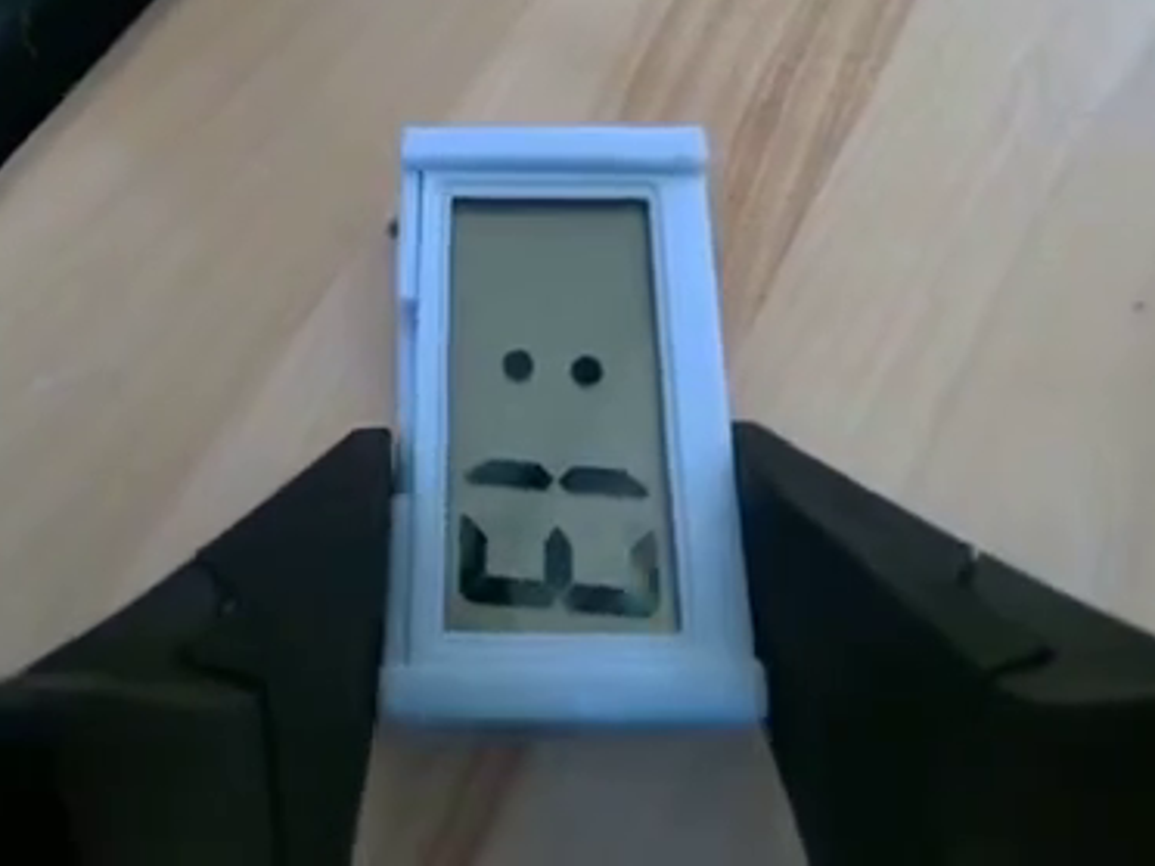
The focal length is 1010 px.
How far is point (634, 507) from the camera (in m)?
0.098
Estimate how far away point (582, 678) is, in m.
0.090
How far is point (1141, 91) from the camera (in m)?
0.128
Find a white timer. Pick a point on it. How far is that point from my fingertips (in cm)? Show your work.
Where the fingertips would meet: at (568, 473), depth ≈ 10.9 cm
White timer: at (569, 616), depth ≈ 9.4 cm
Forward = object depth − fingertip depth = 9.4 − 10.9 = -1.5 cm
Right of the fingertips ≈ -0.1 cm
Down from the fingertips ≈ 1.1 cm
Distance = √(forward² + right² + down²) = √((-1.5)² + (-0.1)² + 1.1²) = 1.9 cm
